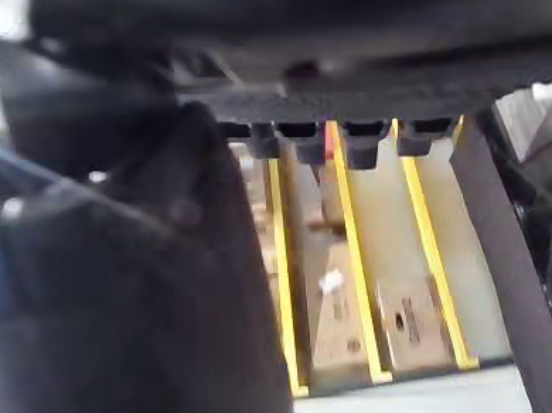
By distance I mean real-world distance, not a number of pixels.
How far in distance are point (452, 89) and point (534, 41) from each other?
0.042 feet

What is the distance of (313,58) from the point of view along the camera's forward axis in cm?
5.7

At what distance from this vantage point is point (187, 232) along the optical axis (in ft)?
0.186

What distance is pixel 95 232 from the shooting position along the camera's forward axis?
0.048m

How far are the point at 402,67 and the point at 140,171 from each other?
0.125 ft

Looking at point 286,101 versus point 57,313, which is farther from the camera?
point 286,101

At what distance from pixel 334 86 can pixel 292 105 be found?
0.011 meters

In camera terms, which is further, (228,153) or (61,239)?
(228,153)

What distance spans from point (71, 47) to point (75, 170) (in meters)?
0.015

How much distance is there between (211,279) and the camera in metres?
0.061

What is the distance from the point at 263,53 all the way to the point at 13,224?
35 mm

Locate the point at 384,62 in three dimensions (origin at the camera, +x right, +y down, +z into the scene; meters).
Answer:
(0.015, -0.020, 0.058)

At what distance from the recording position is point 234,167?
2.69 inches

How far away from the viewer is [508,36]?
5.4 centimetres

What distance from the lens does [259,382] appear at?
71mm

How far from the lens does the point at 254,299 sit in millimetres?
70

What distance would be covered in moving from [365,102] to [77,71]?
0.044m

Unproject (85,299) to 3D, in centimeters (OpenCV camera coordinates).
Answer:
(-2.1, 1.0, 4.8)

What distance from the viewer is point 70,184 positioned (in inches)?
1.91

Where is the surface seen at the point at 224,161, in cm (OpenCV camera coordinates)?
(-0.8, -0.7, 6.6)
